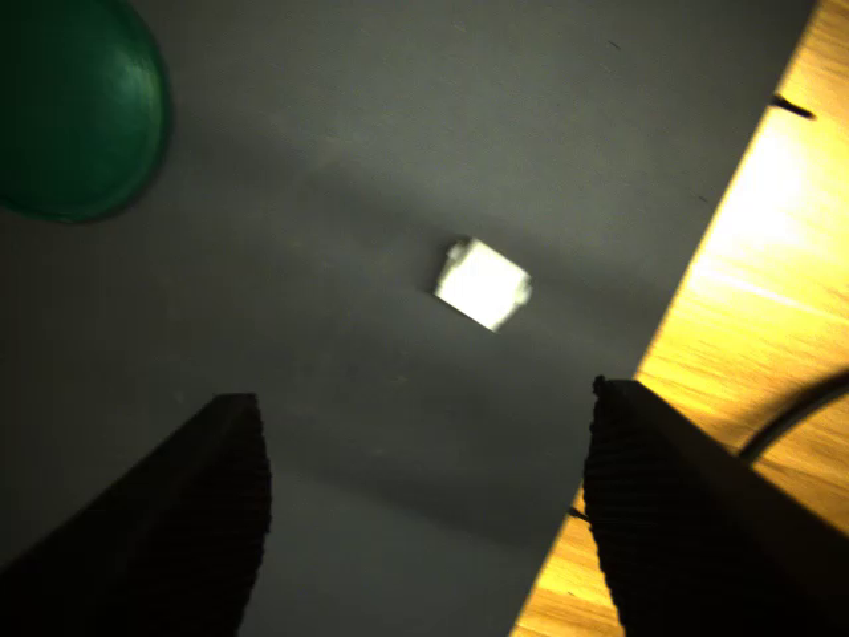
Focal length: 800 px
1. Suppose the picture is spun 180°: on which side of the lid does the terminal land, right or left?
Left.
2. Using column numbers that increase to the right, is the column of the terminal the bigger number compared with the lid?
Yes.
